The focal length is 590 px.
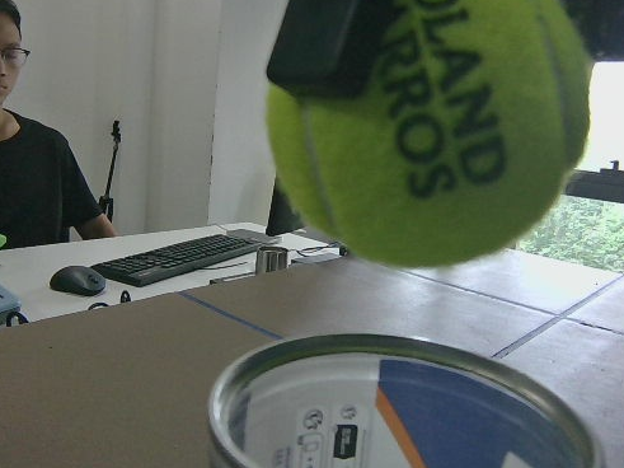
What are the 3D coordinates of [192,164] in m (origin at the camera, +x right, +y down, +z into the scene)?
(-0.505, -0.293, 2.496)

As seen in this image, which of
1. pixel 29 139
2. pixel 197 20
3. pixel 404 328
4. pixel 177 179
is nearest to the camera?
pixel 404 328

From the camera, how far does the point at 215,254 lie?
4.505 feet

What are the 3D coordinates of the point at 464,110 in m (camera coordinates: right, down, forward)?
(0.024, -0.020, 0.093)

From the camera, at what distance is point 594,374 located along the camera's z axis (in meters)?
0.683

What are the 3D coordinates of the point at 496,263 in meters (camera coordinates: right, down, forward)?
(0.370, 0.060, 1.186)

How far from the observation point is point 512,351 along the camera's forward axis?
731mm

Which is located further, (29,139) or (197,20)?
(197,20)

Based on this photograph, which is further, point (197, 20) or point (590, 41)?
point (197, 20)

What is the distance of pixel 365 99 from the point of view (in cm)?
9.7

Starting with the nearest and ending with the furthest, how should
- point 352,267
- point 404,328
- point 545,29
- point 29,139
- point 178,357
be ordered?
point 545,29 → point 178,357 → point 404,328 → point 352,267 → point 29,139

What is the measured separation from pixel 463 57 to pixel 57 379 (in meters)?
0.560

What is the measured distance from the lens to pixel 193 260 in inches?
51.93

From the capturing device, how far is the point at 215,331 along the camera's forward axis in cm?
70.9

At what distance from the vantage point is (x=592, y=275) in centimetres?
116.5

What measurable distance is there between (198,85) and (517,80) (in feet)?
8.050

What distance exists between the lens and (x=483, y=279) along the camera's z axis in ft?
3.495

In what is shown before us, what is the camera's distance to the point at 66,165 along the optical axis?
156.5 centimetres

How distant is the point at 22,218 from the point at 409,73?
1536 mm

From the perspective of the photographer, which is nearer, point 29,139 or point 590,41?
point 590,41

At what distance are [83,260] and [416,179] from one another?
4.309 feet

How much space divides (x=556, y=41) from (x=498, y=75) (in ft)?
0.044

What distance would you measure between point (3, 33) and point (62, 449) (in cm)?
115.7
